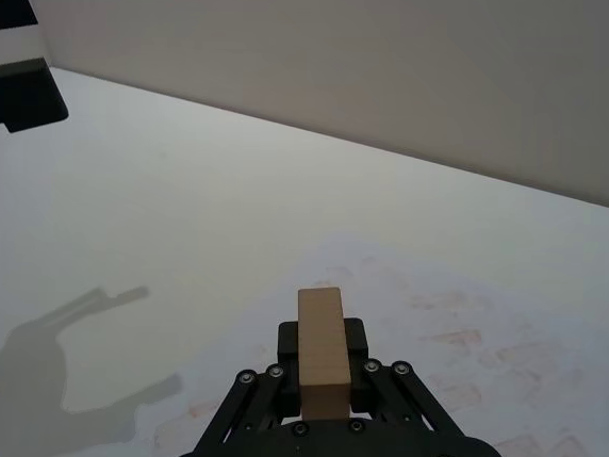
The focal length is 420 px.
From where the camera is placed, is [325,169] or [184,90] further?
[184,90]

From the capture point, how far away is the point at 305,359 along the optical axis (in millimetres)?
152

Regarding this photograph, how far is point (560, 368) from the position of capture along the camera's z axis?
228mm

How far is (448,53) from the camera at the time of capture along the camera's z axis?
0.366 m

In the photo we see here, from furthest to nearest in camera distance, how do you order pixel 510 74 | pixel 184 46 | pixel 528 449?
pixel 184 46, pixel 510 74, pixel 528 449

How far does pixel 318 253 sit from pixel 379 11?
0.235m

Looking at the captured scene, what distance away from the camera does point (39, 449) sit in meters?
0.207

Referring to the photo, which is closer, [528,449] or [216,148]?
[528,449]

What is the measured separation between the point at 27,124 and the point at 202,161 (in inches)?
11.56

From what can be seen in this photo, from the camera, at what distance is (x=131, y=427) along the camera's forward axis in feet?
0.703

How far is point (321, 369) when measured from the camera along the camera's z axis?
149mm

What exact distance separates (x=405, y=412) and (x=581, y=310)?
193 mm

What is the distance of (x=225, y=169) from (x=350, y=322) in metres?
0.283

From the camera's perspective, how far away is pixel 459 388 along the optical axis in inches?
8.76

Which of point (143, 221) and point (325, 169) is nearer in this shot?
point (143, 221)

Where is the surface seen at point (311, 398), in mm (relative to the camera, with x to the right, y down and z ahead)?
(2, 60, 147)

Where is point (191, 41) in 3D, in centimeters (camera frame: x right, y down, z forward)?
(-14.2, -23.5, 52.2)

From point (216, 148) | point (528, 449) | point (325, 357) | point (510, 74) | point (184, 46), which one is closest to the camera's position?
point (325, 357)

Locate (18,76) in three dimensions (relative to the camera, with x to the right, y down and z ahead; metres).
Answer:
(-0.089, -0.047, 0.130)

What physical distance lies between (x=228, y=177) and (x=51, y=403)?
0.236 meters

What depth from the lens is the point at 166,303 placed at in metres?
0.280

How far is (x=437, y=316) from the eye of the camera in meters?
0.261

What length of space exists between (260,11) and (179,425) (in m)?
0.409
